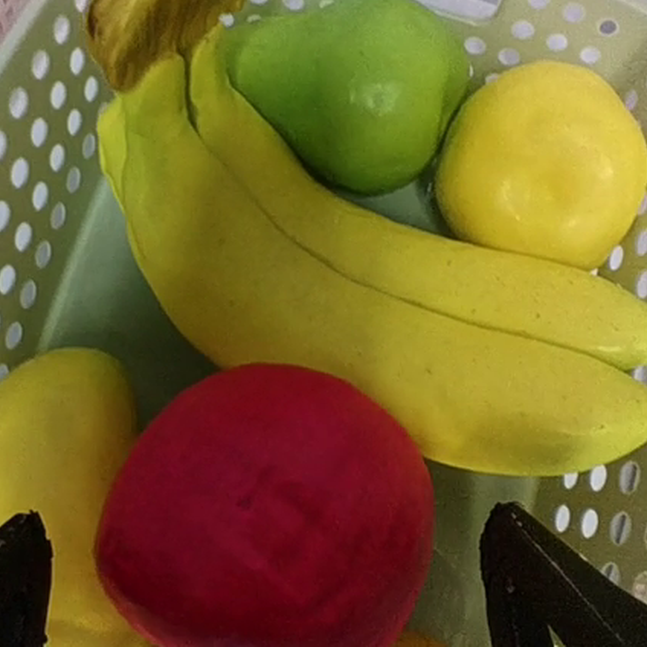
Q: With the camera turned upside down around its lens axis, which side of the pear would the lemon be on, right or left?
A: Left
Q: To line the lemon up vertically with the pear in the picture, must the lemon slide to the left?
A: Yes
Q: In image coordinates where y increases downward, which object has the bigger y value: the lemon or the bananas?
A: The bananas
Q: Pulling a blind down over this picture from the top, which disappears first: the bananas or the lemon?
A: The lemon
